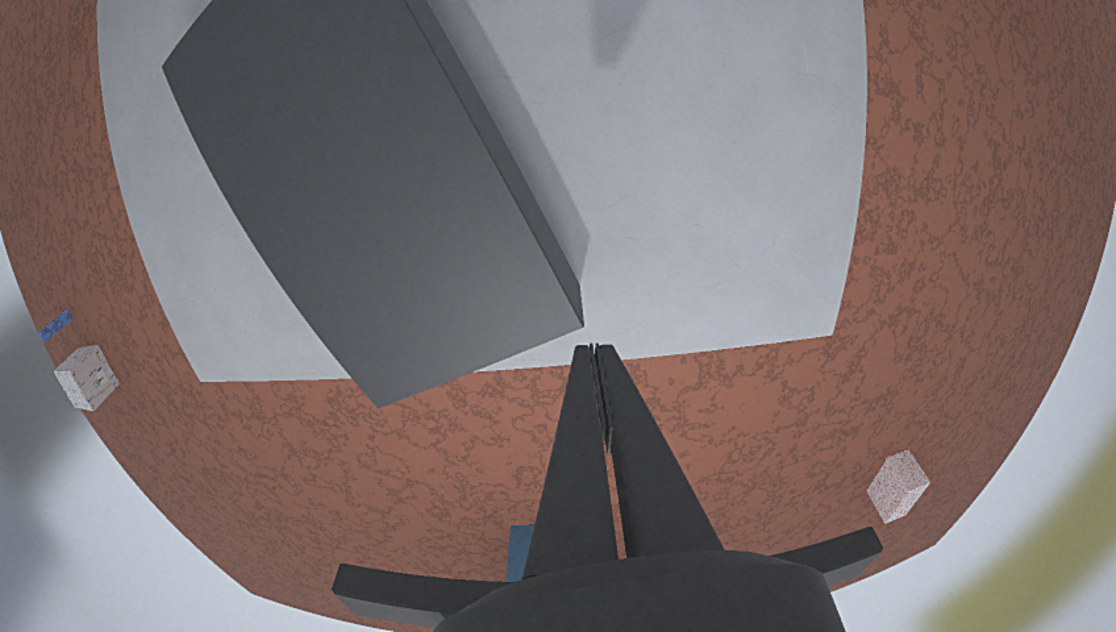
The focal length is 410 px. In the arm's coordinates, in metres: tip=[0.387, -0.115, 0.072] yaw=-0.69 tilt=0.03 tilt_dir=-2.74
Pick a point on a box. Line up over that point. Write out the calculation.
Box: pixel (374, 186)
Where the gripper would land: (575, 223)
Offset right in the picture ≈ -0.089 m
Offset up in the picture ≈ 0.036 m
Picture right, in the arm's axes = (cos(yaw), sin(yaw)) = (cos(-0.69), sin(-0.69)) = (0.771, -0.637)
Picture up, in the arm's axes = (-sin(yaw), cos(yaw)) = (0.637, 0.771)
Move = offset right × picture right + offset up × picture up = -0.089 × (0.771, -0.637) + 0.036 × (0.637, 0.771) = (-0.046, 0.084) m
New position = tip + move = (0.387, -0.115) + (-0.046, 0.084) = (0.341, -0.031) m
Length of the move = √((-0.046)² + 0.084²) = 0.096 m
Lined up already (within 0.02 m)? 0.096 ≥ 0.02, so no
